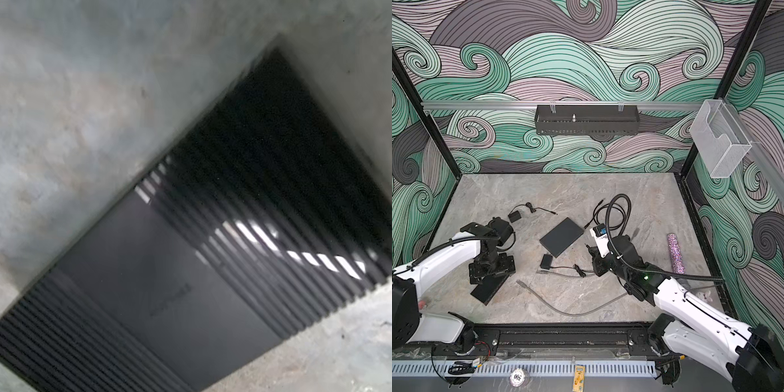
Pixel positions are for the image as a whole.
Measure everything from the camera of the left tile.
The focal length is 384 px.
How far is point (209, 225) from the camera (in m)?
0.110
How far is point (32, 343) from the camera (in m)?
0.137
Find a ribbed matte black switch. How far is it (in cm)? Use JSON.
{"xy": [201, 238], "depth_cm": 11.2}
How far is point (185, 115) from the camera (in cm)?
12.2
